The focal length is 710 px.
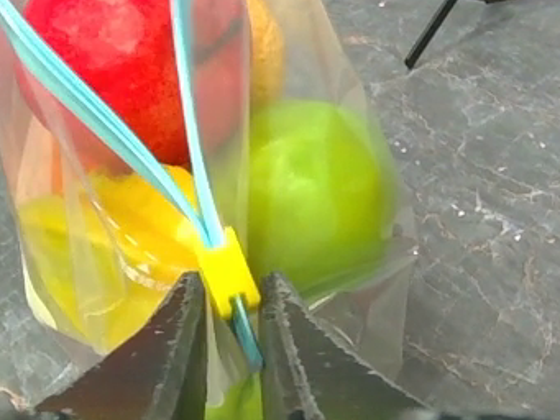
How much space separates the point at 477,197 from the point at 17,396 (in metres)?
0.252

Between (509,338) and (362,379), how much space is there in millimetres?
248

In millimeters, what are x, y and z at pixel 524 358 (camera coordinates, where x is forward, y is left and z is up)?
(309, -104, -63)

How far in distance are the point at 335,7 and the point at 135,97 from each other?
0.386 metres

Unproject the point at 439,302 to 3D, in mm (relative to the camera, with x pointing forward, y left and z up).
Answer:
(335, -74, -43)

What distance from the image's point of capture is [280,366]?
96 mm

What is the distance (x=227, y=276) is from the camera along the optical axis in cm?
13.5

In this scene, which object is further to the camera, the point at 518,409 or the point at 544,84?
the point at 544,84

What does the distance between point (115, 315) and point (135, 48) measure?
0.255 feet

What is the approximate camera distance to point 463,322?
0.326 m

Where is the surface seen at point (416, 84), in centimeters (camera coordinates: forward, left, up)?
(47.0, -8.8, 8.2)

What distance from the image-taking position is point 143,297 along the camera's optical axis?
181 mm

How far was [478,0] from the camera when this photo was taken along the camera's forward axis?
0.544 m

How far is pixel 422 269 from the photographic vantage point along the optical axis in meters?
0.351

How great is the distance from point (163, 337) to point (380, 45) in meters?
0.439

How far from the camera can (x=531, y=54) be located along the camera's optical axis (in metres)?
0.481

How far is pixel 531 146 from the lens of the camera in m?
0.411

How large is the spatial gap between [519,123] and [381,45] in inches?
5.00

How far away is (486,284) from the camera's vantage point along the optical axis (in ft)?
1.117
